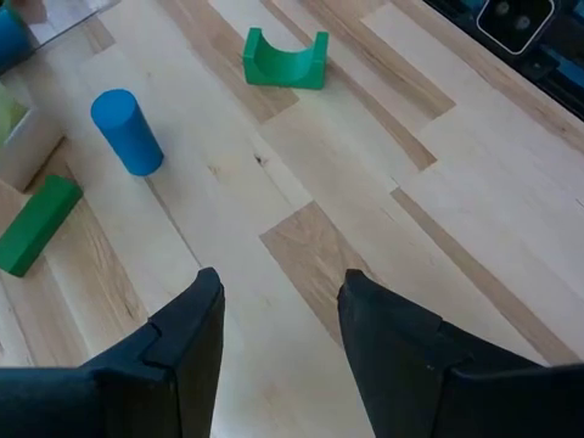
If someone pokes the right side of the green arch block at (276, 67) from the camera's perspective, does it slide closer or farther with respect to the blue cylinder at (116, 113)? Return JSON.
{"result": "closer"}

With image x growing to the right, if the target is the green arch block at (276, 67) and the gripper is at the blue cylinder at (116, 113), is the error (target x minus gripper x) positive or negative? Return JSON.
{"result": "positive"}

